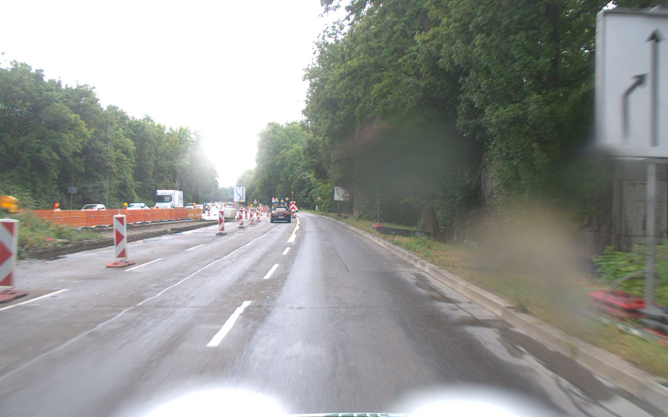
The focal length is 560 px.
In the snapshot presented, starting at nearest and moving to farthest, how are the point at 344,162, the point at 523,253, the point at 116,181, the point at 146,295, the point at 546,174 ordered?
the point at 146,295 → the point at 546,174 → the point at 523,253 → the point at 344,162 → the point at 116,181

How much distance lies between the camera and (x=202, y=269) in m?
13.8

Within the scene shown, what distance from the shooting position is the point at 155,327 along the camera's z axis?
23.6 ft

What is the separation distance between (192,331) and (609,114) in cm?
541

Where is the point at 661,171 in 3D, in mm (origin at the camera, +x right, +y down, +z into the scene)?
(9055, -901, 15787)

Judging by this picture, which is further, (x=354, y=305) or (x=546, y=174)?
(x=546, y=174)

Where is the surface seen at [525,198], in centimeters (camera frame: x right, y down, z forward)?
(478, -15, 1442)

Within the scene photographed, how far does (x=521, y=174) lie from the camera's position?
1495 cm

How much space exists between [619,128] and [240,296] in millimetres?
6312

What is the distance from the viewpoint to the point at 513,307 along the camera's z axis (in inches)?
317

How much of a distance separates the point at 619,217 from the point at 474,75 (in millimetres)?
5994

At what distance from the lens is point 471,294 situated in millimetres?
9862

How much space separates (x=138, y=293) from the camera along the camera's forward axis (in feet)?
33.0

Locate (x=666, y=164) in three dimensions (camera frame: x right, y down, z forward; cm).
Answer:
(914, -108, 1573)

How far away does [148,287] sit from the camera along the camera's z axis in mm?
10807

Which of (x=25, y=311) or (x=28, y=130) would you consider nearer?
(x=25, y=311)

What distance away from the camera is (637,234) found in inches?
635

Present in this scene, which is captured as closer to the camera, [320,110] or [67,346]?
[67,346]

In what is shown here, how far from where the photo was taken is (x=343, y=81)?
28811 millimetres

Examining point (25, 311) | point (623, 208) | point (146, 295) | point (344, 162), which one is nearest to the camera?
point (25, 311)

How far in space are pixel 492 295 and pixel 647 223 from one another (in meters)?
9.45

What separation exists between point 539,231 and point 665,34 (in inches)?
339

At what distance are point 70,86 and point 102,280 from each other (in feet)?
198
